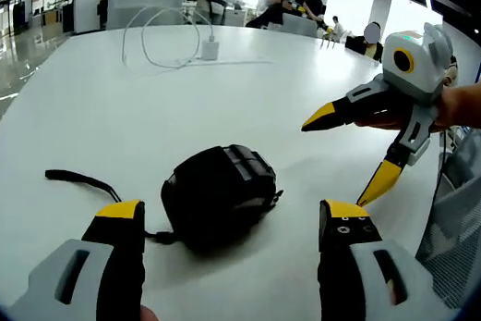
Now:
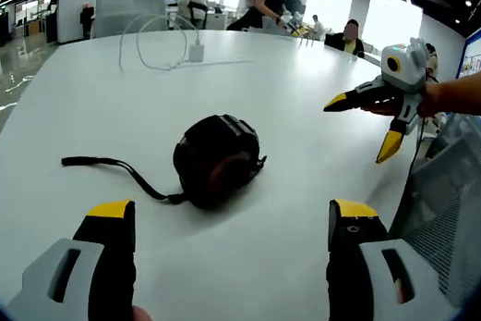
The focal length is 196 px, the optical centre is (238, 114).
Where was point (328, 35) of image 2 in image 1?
[349, 37]
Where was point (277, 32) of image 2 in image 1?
[297, 31]
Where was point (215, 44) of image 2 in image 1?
[231, 42]
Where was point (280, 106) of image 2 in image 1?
[300, 118]
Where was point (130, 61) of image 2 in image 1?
[137, 56]
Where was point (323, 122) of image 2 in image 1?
[348, 139]
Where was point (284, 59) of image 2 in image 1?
[305, 61]
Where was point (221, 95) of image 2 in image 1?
[233, 101]
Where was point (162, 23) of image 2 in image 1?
[176, 17]
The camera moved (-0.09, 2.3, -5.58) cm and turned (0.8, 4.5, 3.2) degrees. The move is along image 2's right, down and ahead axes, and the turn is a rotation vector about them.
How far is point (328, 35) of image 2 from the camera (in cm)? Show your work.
In image 1: (349, 37)
Lens distortion: too large to triangulate
Depth by eye ≈ 196.8 cm
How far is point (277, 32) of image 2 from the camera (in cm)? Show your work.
In image 1: (297, 31)
Lens distortion: too large to triangulate
Depth by eye ≈ 155.5 cm
